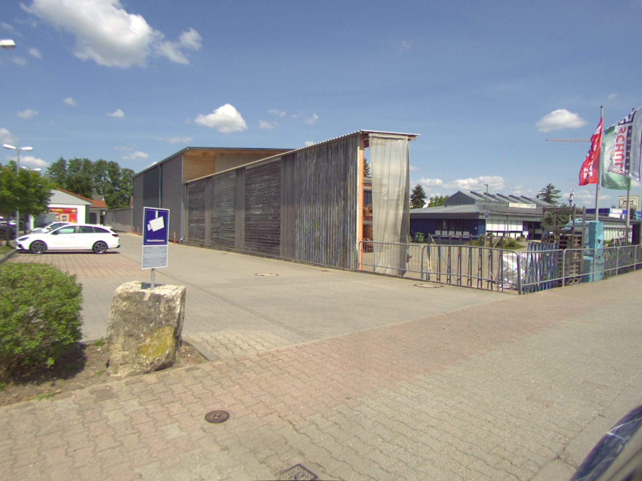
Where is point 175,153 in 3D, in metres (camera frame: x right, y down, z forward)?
(-12.26, -7.06, 32.75)

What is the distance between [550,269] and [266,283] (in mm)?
8998

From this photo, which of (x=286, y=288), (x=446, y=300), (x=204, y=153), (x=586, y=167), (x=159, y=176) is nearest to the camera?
(x=446, y=300)

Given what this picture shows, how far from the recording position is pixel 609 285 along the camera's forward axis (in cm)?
1160

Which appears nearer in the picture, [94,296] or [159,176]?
[94,296]

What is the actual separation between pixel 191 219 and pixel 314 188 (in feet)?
57.3

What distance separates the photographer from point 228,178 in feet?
81.1

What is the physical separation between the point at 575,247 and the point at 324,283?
7512 mm

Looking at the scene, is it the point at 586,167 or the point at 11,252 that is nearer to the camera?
the point at 11,252

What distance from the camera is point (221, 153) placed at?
34041 mm

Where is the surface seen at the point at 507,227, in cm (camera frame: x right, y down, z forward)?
(2231, -153, 4917)

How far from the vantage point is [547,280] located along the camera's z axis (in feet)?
41.9

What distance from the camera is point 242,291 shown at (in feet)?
29.4

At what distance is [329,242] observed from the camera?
52.7 feet

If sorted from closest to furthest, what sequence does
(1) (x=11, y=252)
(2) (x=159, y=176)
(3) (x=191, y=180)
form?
1. (1) (x=11, y=252)
2. (3) (x=191, y=180)
3. (2) (x=159, y=176)

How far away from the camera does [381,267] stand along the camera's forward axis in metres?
14.4

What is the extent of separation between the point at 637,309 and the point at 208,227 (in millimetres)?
24400

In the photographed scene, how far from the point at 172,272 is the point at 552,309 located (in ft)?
33.6

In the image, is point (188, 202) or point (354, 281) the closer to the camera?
point (354, 281)

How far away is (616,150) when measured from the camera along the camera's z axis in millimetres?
23079

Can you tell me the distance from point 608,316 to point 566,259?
15.9 feet

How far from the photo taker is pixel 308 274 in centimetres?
1307

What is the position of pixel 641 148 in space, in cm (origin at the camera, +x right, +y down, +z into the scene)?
(1636, -457, 2128)
